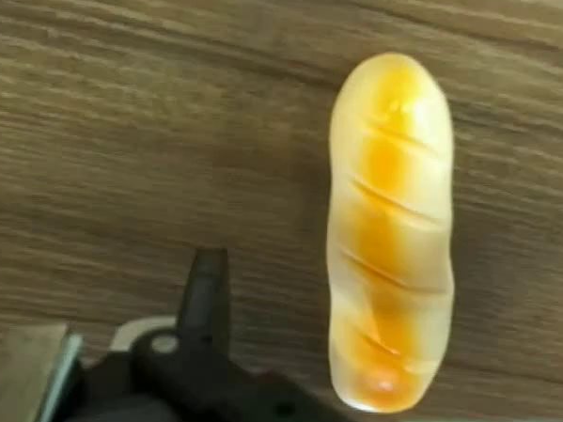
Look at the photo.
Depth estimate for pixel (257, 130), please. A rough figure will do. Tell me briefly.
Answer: About 0.18 meters.
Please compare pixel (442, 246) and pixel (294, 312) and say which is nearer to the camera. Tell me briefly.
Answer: pixel (442, 246)
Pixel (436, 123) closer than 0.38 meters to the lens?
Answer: yes
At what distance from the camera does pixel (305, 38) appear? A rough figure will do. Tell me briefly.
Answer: It's roughly 0.17 meters from the lens.
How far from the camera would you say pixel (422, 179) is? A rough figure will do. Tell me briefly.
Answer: It's roughly 0.16 meters from the lens.
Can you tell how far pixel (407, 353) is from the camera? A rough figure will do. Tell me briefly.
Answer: Roughly 0.17 meters.
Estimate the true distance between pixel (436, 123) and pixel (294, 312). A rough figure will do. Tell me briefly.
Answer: Estimated: 0.07 meters.
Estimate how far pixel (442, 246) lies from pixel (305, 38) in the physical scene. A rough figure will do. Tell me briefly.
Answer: That's roughly 0.06 meters.
